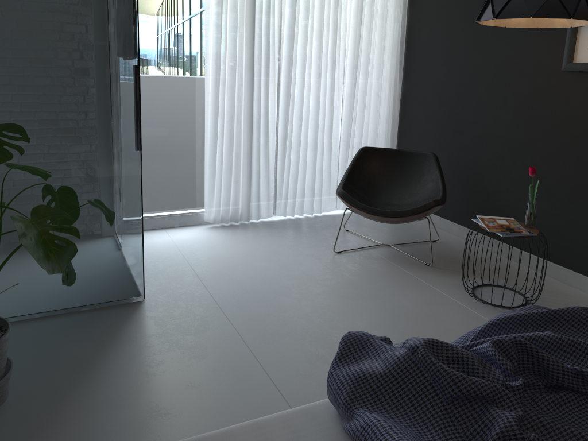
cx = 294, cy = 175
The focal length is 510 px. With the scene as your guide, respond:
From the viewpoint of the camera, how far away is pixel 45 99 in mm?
2385

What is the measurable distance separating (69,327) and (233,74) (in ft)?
7.11

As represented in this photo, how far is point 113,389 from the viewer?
204 centimetres

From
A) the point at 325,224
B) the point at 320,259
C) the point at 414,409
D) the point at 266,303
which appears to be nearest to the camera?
the point at 414,409

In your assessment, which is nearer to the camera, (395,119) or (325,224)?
(325,224)

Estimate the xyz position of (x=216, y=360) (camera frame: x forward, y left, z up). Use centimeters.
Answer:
(227, 34, -83)

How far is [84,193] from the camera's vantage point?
8.36 feet

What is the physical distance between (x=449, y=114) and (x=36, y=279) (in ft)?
10.4

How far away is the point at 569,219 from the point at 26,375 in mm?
3110

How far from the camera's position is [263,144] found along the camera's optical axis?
4.16 metres

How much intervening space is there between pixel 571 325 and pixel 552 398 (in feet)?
0.99

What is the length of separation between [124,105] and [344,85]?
2273 millimetres

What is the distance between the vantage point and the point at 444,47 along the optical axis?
4125 mm

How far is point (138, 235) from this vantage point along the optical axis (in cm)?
271

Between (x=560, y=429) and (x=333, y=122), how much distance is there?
137 inches

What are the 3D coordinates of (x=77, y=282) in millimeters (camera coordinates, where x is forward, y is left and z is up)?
(2625, 1122, -554)

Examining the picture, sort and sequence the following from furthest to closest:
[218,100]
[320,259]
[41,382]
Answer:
[218,100]
[320,259]
[41,382]

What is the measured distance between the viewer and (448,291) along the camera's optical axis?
3.07m

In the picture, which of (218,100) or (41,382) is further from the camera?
(218,100)

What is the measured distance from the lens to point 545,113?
332 cm

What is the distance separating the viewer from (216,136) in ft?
12.9

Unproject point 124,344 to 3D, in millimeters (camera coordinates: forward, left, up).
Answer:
(2363, 790, -787)

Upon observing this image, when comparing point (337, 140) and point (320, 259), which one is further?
point (337, 140)
